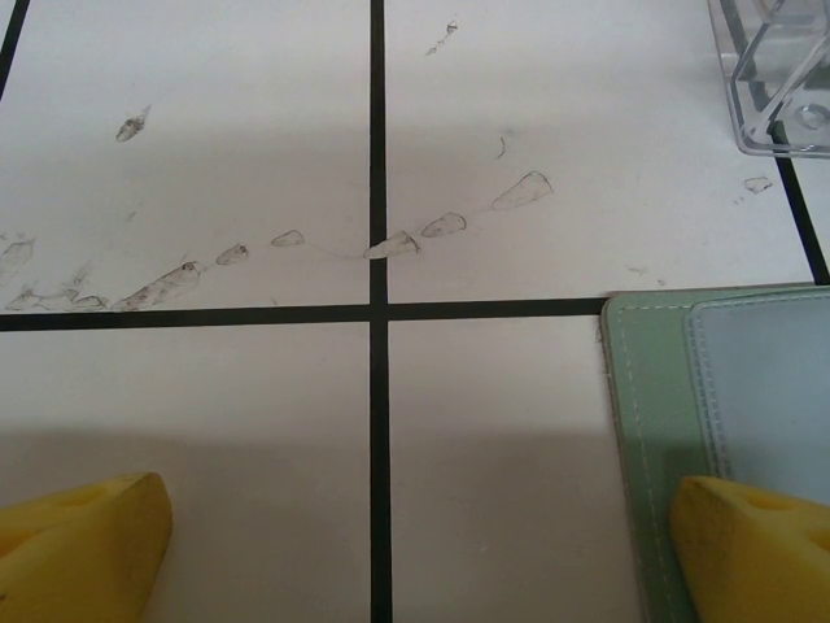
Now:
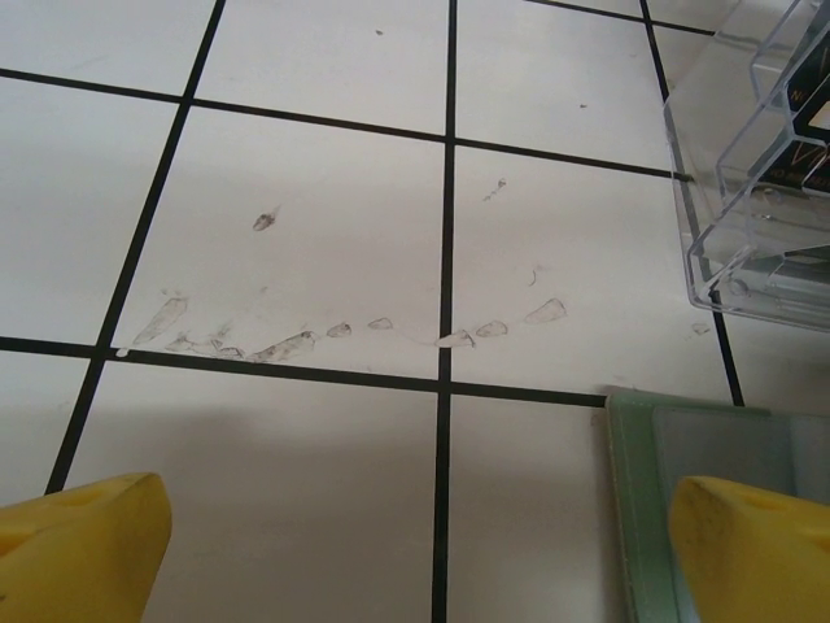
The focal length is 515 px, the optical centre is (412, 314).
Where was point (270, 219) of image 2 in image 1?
[138, 125]
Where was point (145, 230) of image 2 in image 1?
out of view
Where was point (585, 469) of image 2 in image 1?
[590, 404]
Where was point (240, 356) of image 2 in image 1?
[103, 306]
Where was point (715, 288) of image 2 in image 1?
[775, 123]
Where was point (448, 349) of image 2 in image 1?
[382, 261]
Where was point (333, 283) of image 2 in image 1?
[223, 194]
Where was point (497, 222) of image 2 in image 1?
[446, 80]
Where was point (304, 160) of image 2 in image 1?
[181, 42]
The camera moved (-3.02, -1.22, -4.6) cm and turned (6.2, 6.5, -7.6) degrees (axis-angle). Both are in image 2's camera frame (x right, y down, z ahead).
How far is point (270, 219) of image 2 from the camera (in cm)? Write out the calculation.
In image 1: (138, 125)
Lens distortion: small
With the camera's turn undone = (138, 125) rotated by (-6.2, -6.5, 7.6) degrees = (96, 137)
Disparity in x = 96 − 270 = -174 px
Pixels from centre = 96 − 412 = -316 px
Depth = (focal length × move right − pixels from centre × move ahead) ÷ disparity = (515 × (-3.02) − (-316) × (-4.6)) ÷ (-174) = (-1555.3 − 1453.6) ÷ (-174) = -3008.9 ÷ (-174) = 17.3 cm
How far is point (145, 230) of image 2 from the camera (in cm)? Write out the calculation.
In image 1: out of view, so can't triangulate
Depth by eye ≈ 16.3 cm
